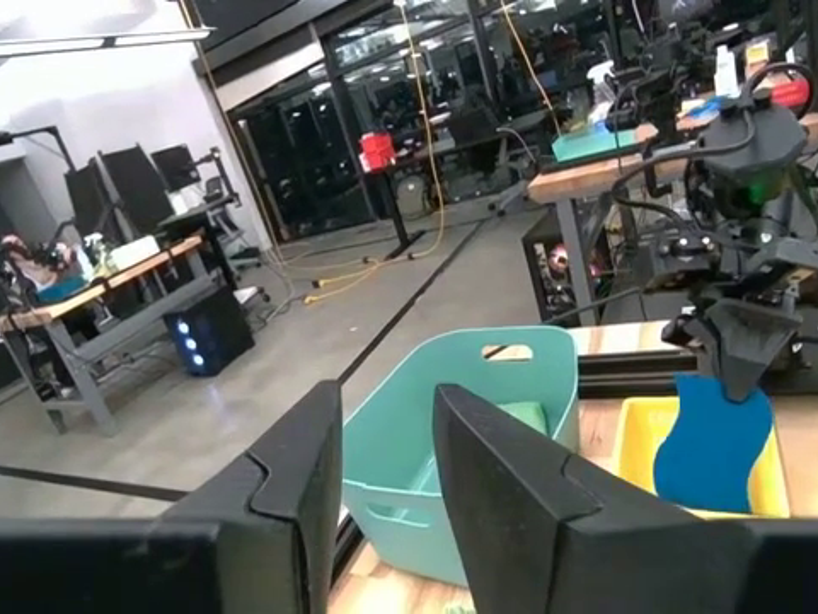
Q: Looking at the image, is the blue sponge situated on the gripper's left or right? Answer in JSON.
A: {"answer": "right"}
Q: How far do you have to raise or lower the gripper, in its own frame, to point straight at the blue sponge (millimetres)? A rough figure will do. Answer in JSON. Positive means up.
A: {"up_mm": -198}
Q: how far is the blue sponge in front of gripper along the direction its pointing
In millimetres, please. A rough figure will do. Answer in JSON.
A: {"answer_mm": 280}
